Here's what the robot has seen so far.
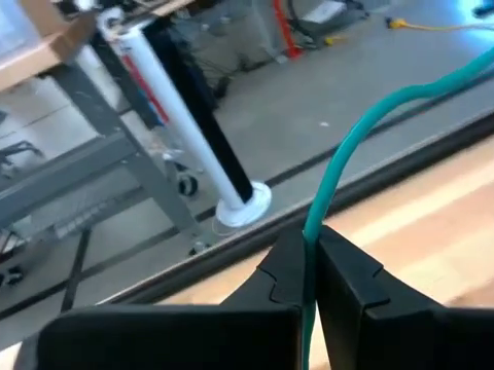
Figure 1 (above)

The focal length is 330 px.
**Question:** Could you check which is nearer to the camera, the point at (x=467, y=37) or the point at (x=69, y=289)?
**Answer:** The point at (x=69, y=289)

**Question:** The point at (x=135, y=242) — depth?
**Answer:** 6.0 feet

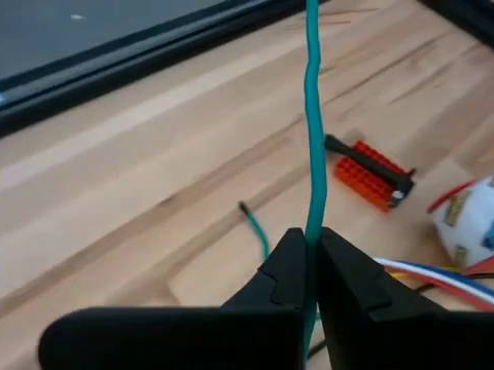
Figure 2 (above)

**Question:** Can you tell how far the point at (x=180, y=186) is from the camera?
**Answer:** 1.0 feet

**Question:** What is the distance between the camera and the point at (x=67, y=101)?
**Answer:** 1.1 feet

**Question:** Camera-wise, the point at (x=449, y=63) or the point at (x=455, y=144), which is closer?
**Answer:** The point at (x=455, y=144)

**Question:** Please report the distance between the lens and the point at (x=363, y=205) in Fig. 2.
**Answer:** 1.0 feet

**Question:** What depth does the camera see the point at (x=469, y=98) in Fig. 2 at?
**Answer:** 1.3 feet

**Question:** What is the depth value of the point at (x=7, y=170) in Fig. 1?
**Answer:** 10.8 feet

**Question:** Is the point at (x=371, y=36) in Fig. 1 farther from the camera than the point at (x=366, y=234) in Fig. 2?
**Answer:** Yes

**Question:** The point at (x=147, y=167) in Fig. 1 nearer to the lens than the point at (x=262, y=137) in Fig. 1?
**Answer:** Yes

